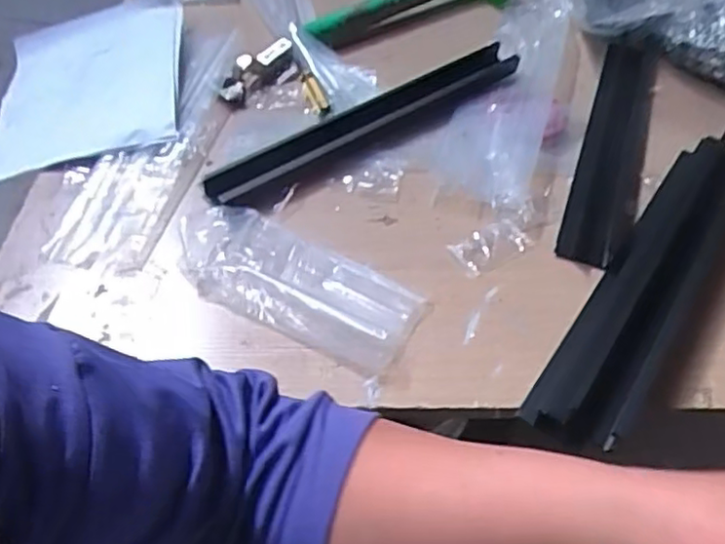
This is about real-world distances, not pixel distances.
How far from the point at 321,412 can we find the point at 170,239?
28.6cm

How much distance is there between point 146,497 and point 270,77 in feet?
1.86

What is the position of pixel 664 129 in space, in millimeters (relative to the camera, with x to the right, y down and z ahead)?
(321, -152, 704)

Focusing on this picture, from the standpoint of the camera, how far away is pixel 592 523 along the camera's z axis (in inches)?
10.04

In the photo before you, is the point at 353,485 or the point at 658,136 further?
the point at 658,136

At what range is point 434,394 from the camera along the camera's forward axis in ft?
1.56

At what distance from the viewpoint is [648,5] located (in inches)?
28.41

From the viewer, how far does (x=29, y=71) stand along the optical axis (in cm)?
77.7

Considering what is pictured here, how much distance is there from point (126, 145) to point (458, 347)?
38.0 centimetres

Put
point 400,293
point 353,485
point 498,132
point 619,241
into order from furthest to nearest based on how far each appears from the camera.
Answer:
1. point 498,132
2. point 619,241
3. point 400,293
4. point 353,485

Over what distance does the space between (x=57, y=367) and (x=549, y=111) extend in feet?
1.96

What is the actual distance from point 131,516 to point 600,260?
0.44m

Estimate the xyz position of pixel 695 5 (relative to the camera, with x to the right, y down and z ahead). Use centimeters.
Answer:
(38.2, -30.6, 75.9)

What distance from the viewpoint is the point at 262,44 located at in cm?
76.1

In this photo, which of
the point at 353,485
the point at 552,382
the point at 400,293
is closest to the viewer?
the point at 353,485

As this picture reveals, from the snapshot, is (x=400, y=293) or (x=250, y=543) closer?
(x=250, y=543)

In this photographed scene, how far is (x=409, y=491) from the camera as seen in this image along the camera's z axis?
0.29 metres

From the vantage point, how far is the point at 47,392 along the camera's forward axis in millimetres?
248

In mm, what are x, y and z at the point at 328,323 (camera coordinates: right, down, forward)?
(-26, 39, 507)

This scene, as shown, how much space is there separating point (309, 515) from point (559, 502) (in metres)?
0.11

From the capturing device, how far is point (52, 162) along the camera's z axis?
652 mm

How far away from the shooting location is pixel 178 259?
0.55 metres

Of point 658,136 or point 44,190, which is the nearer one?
point 44,190
